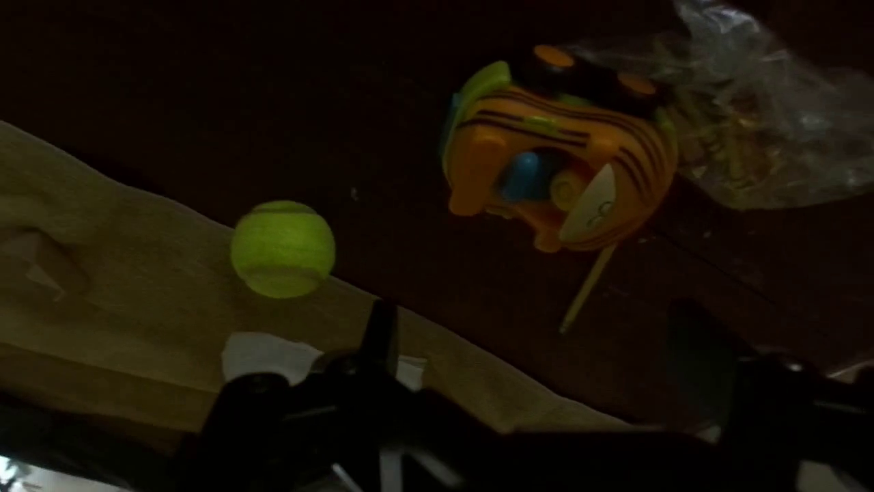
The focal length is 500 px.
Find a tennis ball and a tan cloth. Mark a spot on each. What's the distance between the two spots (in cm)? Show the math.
Tennis ball: pixel (283, 249), depth ~ 28.6 cm
Tan cloth: pixel (164, 240), depth ~ 35.8 cm
Gap in the image plane ~ 10.7 cm
Depth gap = 35.8 - 28.6 = 7.2 cm
Distance = sqrt(gap in the image plane**2 + depth gap**2) = sqrt(10.7**2 + 7.2**2) = 12.9 cm
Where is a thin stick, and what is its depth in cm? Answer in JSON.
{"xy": [587, 290], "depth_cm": 36.6}
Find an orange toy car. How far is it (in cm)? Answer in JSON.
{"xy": [560, 119], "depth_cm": 22.7}
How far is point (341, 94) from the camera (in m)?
0.277
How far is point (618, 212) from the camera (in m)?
0.234
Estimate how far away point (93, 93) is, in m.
0.292
